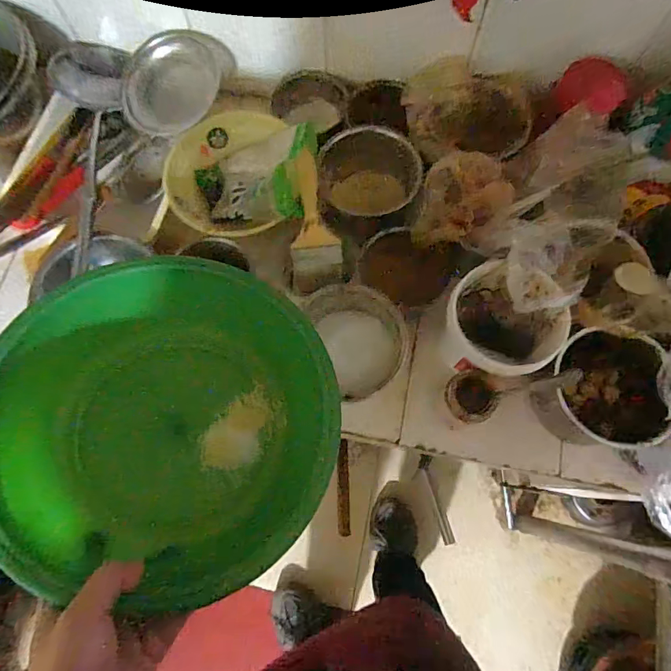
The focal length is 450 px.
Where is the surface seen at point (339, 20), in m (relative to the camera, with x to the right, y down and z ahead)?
(0.006, -0.438, 0.628)

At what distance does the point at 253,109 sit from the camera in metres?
0.66

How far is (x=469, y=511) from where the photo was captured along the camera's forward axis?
116.6 cm

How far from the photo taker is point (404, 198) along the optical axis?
23.03 inches

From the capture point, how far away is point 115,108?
67.5 cm

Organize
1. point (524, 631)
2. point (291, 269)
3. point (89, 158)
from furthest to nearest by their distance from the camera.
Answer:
point (524, 631) > point (89, 158) > point (291, 269)

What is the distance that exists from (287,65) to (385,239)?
311 mm

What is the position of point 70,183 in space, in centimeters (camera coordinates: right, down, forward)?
(-37.4, -21.5, 63.8)

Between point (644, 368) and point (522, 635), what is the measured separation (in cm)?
88.3

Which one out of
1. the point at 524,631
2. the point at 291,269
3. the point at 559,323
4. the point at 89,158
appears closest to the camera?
the point at 559,323

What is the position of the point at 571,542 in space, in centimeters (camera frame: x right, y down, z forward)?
(57.6, 50.4, 110.3)

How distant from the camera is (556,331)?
0.50 metres

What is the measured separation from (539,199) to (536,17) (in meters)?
0.24

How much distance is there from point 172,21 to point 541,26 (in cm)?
53.0

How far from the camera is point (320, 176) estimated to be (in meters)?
0.58

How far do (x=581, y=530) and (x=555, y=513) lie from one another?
6.4 cm

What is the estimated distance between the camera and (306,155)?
0.57 metres

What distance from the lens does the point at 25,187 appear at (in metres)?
0.61

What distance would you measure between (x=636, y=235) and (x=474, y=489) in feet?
2.72

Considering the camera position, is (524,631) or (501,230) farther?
(524,631)

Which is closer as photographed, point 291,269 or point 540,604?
point 291,269

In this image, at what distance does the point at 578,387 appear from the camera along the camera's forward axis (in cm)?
54.5

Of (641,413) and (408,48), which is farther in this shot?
(408,48)
